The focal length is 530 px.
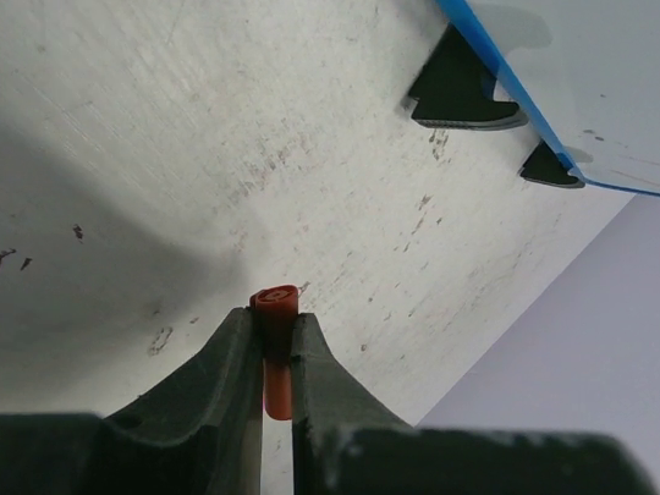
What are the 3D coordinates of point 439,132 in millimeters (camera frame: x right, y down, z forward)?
(39, -42, 196)

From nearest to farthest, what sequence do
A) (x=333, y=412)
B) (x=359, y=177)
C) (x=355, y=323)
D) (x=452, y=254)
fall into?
(x=333, y=412)
(x=359, y=177)
(x=355, y=323)
(x=452, y=254)

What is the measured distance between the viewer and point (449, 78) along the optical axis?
6.10 inches

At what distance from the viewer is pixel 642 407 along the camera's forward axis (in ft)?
2.569

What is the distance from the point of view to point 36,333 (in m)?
0.114

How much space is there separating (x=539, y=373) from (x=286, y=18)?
32.61 inches

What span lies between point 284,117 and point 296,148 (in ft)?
0.043

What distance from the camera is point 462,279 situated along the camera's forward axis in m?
0.373

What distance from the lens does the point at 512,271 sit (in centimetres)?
49.5

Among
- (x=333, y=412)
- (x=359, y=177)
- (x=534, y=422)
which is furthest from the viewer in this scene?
(x=534, y=422)

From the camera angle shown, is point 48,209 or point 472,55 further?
point 472,55

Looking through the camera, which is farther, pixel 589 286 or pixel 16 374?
pixel 589 286

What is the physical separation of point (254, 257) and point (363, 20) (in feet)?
0.237

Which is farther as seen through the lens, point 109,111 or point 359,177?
point 359,177

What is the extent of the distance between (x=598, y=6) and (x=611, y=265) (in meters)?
0.869

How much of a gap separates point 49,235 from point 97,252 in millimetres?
13

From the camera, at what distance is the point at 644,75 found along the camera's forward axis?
0.131 meters

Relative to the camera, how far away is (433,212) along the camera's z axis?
9.58 inches

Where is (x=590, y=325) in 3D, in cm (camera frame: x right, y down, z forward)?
(40.3, 12.2, 84.1)

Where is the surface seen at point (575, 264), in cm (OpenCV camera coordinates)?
(39.8, 2.8, 88.6)

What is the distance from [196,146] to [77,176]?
26 millimetres

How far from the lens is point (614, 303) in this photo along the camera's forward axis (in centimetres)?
84.7

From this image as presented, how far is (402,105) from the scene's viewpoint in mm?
165
